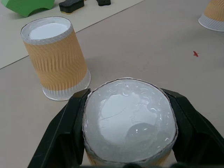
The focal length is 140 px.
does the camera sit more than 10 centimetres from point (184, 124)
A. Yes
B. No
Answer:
B. No
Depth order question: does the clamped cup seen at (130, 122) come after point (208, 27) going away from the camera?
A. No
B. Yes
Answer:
A. No
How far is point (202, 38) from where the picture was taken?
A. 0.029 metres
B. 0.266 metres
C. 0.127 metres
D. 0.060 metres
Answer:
B. 0.266 metres
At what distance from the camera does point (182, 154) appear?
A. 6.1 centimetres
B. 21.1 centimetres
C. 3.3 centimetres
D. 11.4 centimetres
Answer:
A. 6.1 centimetres
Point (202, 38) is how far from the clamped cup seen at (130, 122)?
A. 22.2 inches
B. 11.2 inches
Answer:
B. 11.2 inches
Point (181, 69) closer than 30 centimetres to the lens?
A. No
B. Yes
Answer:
B. Yes
